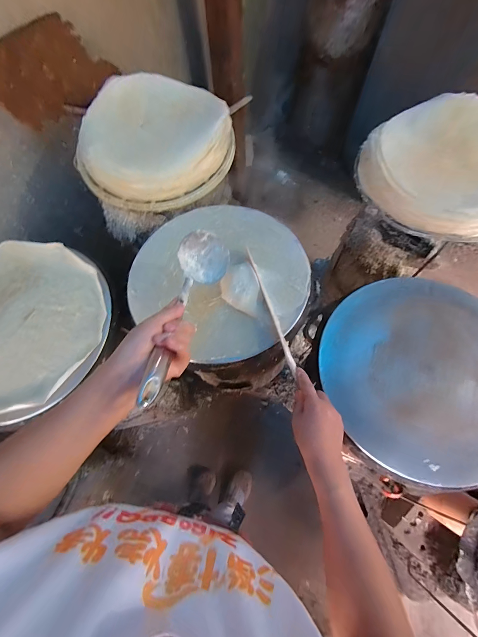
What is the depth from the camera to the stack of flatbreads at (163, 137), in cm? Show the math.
Opposite edges: (77, 138), (234, 138)
Real size parallel to the image plane ≈ 39.5 cm
Size in pixels = 234 - 77 = 157 px
Focal length ≈ 280 px
Distance from the camera = focal length * real size / size in pixels = 280 * 39.5 / 157 = 70.4 cm
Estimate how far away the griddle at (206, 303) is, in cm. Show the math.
Opposite edges: (127, 284), (311, 284)
Real size parallel to the image plane ≈ 37.7 cm
Size in pixels = 311 - 127 = 184 px
Distance from the camera = focal length * real size / size in pixels = 280 * 37.7 / 184 = 57.4 cm
